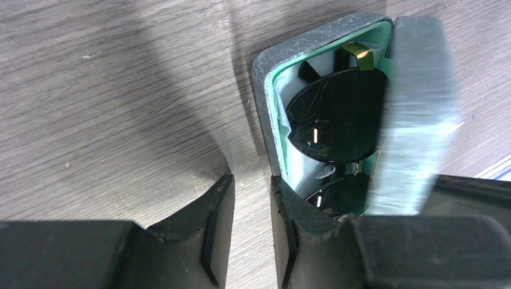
Q: Lateral shift needed to align the end effector with the case lid located at 416,120?
[1] 6.0 cm left
[2] 6.0 cm right
A: 2
Q: Is the separation between the black sunglasses located at 337,120 and the tool tip below 9 cm?
[1] No
[2] Yes
A: 2
Q: How big is the sideways gap from the hand to the grey-blue case located at 266,90, and which way? Use centimetres.
A: 0.7 cm right
Q: Tell me how far into the scene the grey-blue case located at 266,90 sits, measured from the camera.
[1] 2.7 cm
[2] 4.2 cm
[3] 10.5 cm
[4] 6.7 cm
A: 3
